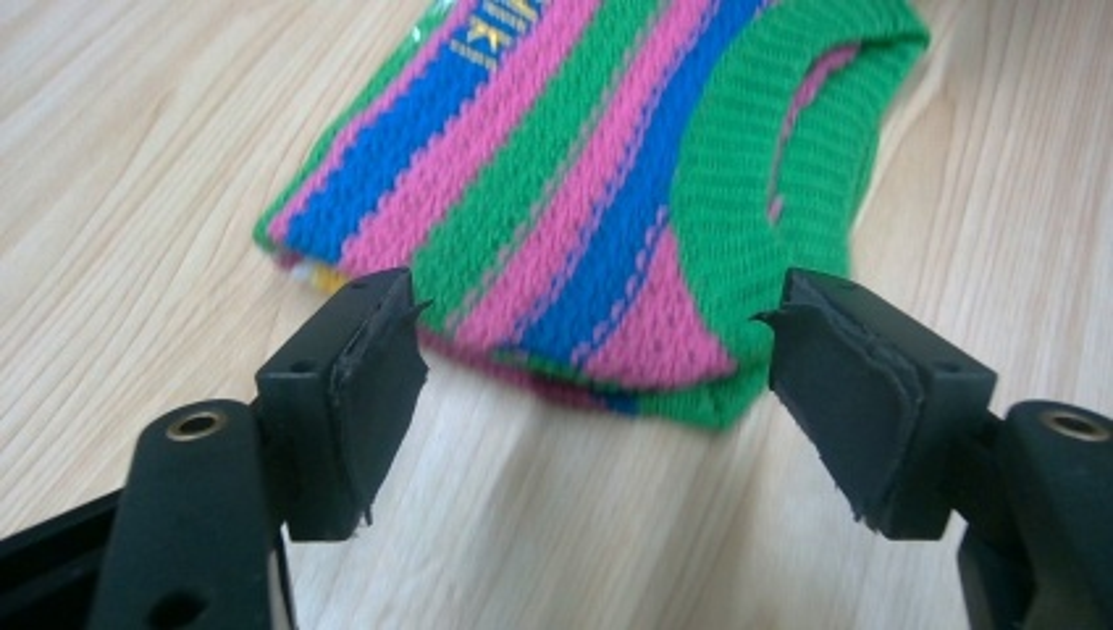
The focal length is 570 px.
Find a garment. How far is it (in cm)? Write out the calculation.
Pixel: (591, 198)
Edges: (381, 73), (846, 241)
Span in pixels = √((846 - 381)² + (241 - 73)²) = 494 px
Real span ≈ 12.4 cm
Distance = focal length × real span / span in pixels = 570 × 12.4 / 494 = 14.3 cm
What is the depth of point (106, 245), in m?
0.172
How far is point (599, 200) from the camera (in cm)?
13.5
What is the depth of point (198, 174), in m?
0.181
